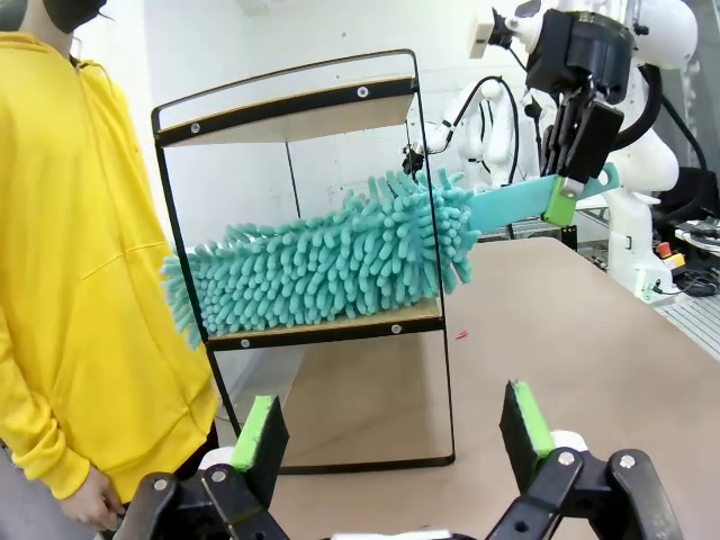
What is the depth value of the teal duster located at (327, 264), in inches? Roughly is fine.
12

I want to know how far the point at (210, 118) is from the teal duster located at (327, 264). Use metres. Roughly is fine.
0.14

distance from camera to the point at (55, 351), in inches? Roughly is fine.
14

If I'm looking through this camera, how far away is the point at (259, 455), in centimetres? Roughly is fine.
11

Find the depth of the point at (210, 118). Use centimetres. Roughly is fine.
27

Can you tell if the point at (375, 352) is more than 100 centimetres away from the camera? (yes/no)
no

